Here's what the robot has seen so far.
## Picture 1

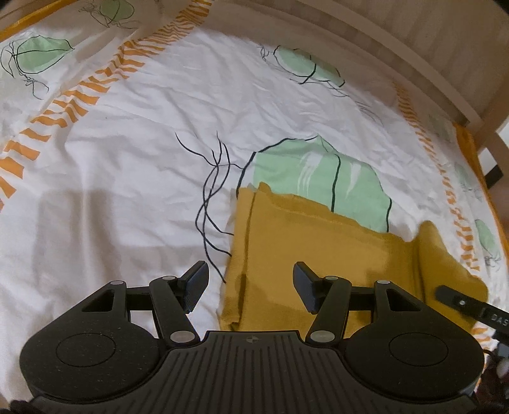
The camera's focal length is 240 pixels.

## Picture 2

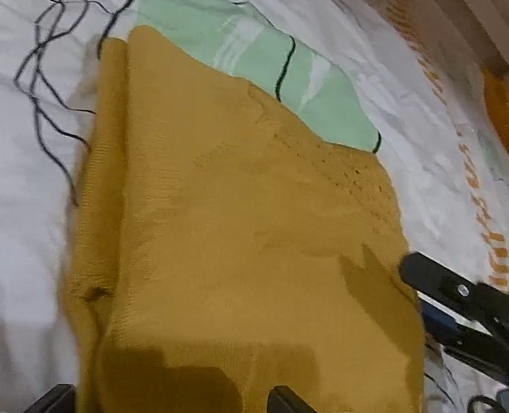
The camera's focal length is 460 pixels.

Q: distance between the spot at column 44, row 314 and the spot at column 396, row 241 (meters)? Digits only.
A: 0.204
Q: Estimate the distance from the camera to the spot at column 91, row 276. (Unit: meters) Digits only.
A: 0.147
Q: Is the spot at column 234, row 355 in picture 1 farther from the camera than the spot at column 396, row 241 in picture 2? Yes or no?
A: No
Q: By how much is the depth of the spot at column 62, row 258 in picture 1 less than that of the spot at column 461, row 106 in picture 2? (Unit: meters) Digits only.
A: 0.684
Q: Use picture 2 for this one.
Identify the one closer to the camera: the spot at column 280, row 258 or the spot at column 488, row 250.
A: spot at column 280, row 258
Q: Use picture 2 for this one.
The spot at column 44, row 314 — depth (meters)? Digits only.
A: 0.132
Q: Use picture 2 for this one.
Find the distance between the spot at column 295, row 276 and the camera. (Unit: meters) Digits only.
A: 0.191
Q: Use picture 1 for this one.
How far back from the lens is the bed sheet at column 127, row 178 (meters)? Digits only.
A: 0.236
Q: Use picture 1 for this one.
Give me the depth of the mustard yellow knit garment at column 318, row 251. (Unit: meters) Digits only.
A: 0.262
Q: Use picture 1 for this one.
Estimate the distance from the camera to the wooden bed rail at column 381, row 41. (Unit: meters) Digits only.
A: 0.687
